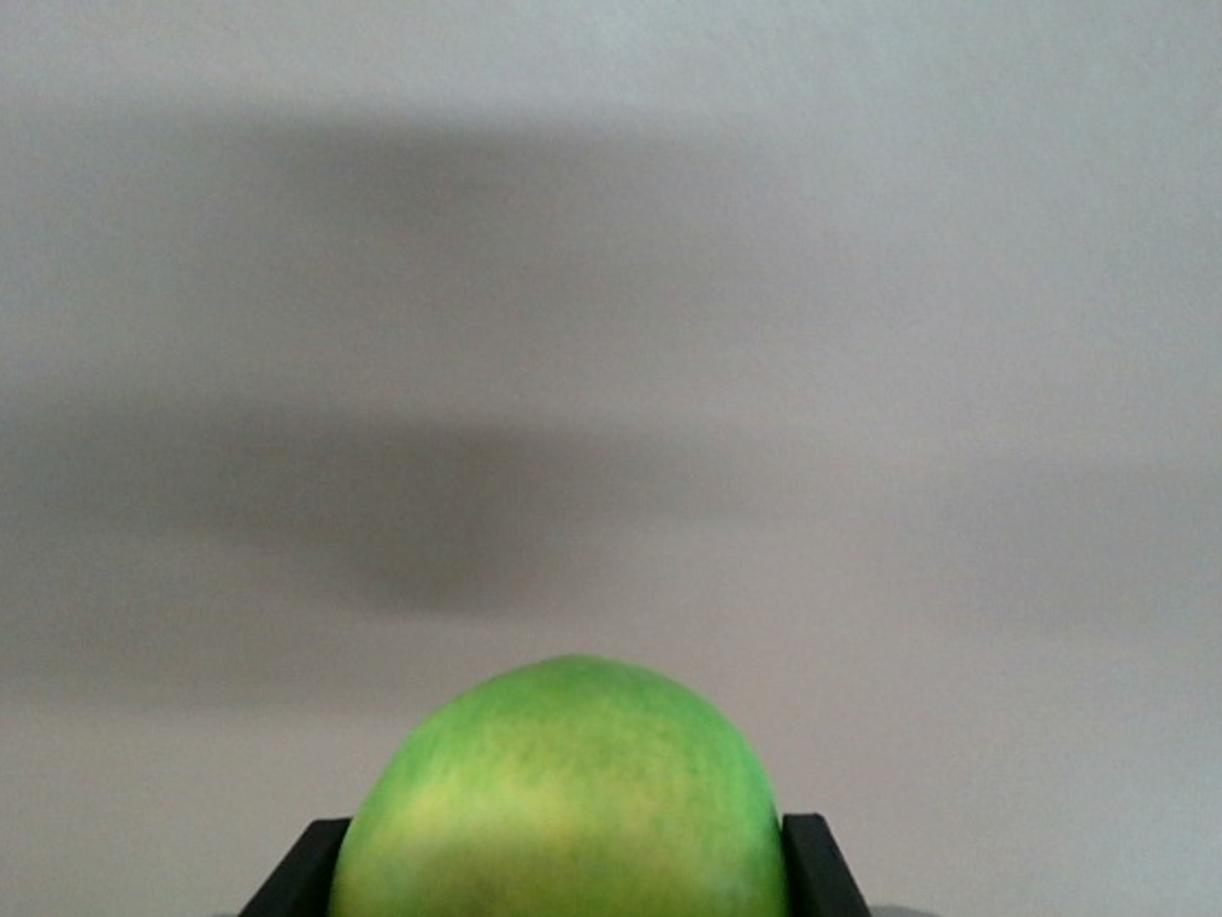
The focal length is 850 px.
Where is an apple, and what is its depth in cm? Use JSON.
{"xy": [559, 878], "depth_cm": 12.3}
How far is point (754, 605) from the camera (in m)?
0.371
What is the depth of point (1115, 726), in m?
0.414
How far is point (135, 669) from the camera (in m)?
0.376
